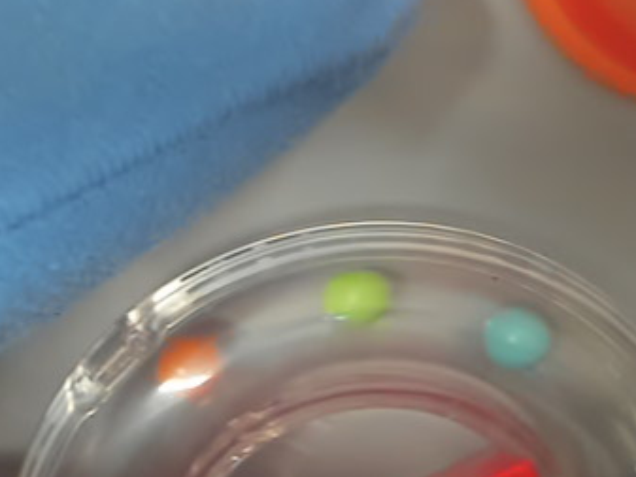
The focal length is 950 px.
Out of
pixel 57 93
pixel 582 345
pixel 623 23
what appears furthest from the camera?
pixel 582 345

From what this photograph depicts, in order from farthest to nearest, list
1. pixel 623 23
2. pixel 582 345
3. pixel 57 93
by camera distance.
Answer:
pixel 582 345
pixel 623 23
pixel 57 93

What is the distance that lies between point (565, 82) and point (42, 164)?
6.2 cm

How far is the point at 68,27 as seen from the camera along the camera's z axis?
0.078 m

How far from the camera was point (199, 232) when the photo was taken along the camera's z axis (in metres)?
0.113

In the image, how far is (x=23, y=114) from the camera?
0.247 ft

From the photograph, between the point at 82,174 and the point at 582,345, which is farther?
the point at 582,345

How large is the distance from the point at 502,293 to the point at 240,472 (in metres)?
0.040

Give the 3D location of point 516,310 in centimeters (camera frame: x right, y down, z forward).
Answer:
(2.4, 0.9, 11.6)

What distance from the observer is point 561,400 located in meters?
0.118

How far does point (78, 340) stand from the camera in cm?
11.5

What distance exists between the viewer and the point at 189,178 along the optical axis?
0.086 m

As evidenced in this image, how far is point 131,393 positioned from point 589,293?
57 mm

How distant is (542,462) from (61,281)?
0.068 metres

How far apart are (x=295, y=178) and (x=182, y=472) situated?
0.040 meters

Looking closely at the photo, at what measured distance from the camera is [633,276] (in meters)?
0.116

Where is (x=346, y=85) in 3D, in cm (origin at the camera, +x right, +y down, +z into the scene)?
(0.3, -1.5, 9.6)

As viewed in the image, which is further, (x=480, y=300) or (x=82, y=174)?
(x=480, y=300)

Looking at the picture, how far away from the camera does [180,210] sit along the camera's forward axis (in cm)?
8.8

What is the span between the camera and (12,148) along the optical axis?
0.075 metres

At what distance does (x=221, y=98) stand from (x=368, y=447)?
0.176 feet

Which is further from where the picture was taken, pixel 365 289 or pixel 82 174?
pixel 365 289

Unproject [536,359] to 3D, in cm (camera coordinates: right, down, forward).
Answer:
(2.7, 1.5, 11.7)
